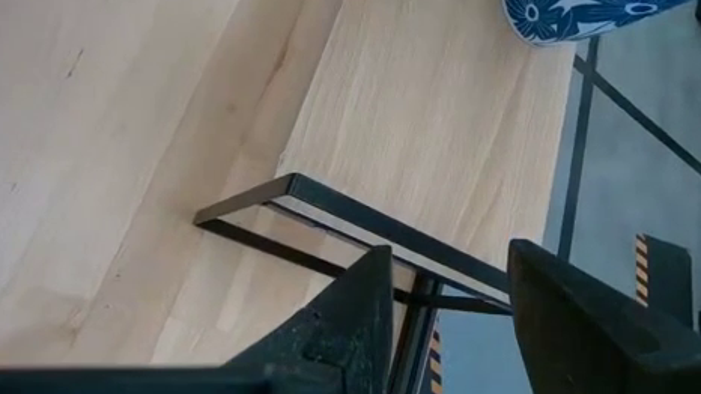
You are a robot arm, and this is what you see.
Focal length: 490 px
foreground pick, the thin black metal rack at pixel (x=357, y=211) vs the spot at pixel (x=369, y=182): The thin black metal rack at pixel (x=357, y=211)
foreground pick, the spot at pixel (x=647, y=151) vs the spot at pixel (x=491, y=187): The spot at pixel (x=491, y=187)
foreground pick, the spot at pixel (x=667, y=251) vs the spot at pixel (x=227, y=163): The spot at pixel (x=227, y=163)
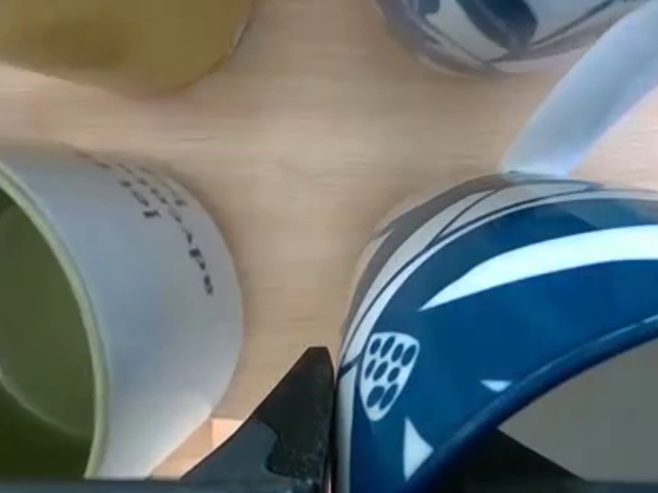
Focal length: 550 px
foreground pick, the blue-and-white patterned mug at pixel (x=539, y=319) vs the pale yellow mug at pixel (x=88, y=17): The blue-and-white patterned mug
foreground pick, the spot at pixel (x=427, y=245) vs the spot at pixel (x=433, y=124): The spot at pixel (x=427, y=245)
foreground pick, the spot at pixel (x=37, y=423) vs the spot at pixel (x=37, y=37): The spot at pixel (x=37, y=37)
